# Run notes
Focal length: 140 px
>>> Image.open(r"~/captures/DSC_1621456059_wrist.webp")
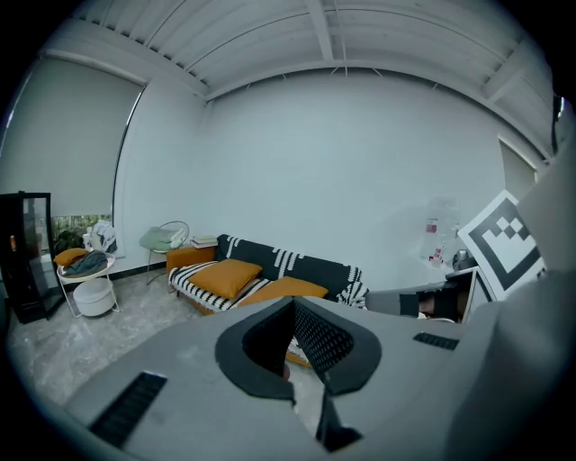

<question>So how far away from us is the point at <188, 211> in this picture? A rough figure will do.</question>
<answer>173 centimetres</answer>
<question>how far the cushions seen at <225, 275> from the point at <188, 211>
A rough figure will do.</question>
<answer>146 centimetres</answer>
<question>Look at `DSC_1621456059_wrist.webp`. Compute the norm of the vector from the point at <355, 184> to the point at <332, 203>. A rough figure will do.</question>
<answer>25 centimetres</answer>
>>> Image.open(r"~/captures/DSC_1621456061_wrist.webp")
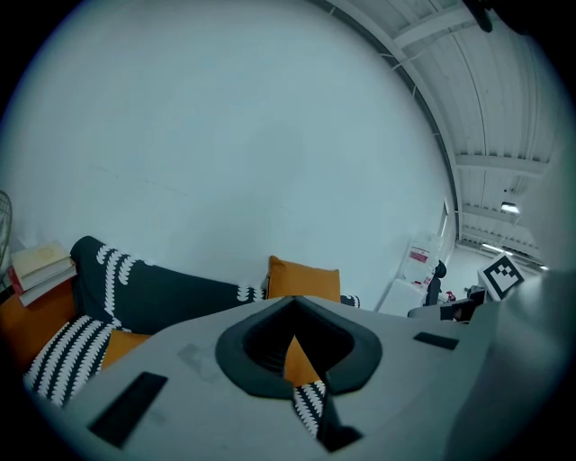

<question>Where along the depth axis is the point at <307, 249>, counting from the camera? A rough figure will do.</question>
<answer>61 centimetres</answer>
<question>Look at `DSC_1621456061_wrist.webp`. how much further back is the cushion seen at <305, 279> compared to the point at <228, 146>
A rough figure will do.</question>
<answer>13 centimetres</answer>
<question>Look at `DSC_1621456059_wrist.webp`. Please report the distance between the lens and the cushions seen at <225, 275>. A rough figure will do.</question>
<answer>92 centimetres</answer>
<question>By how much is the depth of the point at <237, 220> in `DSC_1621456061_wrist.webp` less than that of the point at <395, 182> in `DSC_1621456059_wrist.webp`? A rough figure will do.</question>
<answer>44 centimetres</answer>
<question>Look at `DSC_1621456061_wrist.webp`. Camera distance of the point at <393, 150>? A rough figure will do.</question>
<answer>72 centimetres</answer>
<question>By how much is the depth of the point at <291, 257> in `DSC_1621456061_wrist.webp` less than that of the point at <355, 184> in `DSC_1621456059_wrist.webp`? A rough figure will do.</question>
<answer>45 centimetres</answer>
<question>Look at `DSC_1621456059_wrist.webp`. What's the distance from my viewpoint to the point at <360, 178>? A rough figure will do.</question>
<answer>101 centimetres</answer>
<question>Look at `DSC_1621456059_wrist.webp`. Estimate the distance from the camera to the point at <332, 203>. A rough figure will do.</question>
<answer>111 centimetres</answer>
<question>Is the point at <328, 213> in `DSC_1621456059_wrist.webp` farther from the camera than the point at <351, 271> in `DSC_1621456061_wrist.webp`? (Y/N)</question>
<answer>Y</answer>
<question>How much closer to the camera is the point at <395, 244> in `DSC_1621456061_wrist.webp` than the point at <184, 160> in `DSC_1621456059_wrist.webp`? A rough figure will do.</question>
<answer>61 centimetres</answer>
